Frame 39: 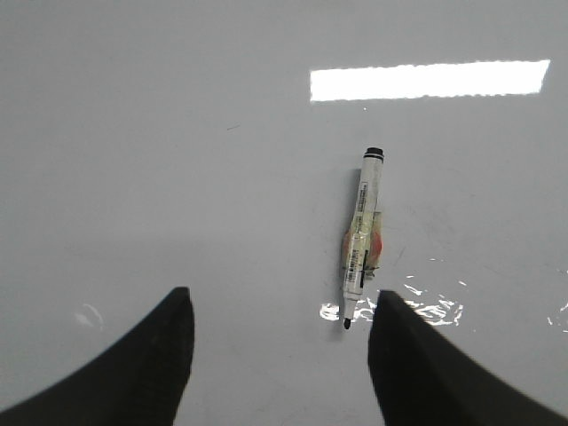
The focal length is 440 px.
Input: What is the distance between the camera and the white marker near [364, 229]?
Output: 324 mm
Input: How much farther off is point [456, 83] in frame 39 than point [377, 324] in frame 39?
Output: 268 mm
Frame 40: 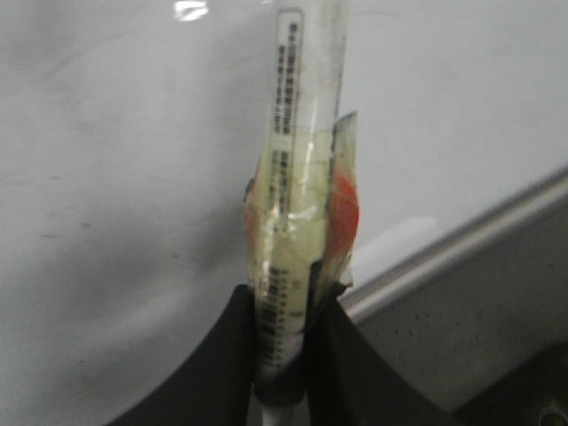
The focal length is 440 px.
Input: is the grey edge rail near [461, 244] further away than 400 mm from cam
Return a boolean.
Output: false
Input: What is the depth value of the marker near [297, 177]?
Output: 84 mm
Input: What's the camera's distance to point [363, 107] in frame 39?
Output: 371 mm
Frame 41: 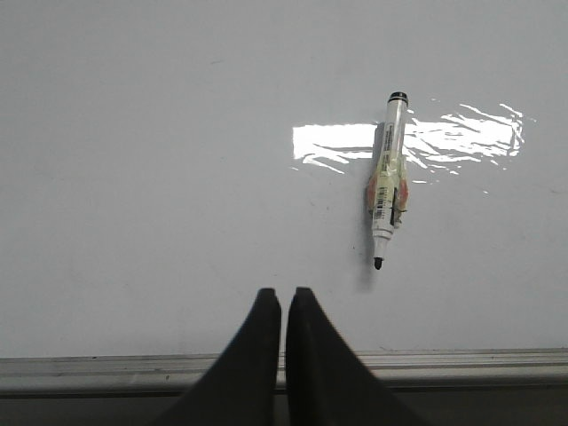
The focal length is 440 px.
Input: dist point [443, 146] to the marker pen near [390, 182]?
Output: 71 mm
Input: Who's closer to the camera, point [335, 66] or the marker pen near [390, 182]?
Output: the marker pen near [390, 182]
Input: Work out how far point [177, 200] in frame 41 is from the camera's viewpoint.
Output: 323 mm
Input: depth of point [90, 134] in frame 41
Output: 340 mm
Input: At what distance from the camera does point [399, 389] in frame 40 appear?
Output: 72 mm
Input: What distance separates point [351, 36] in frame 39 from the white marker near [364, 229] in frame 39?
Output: 174 mm
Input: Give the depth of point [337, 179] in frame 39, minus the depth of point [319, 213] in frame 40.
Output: 272 mm
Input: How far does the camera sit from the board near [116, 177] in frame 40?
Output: 150 mm
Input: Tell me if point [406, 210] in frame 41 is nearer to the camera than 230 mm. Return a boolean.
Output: false
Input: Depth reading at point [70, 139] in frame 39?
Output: 364 mm
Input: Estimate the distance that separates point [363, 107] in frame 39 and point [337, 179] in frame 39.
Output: 66 mm
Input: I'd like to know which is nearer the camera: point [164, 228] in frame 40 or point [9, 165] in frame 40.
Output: point [9, 165] in frame 40
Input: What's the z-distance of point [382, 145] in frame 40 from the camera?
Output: 179 mm
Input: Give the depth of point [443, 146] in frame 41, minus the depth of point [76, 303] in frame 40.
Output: 179 mm
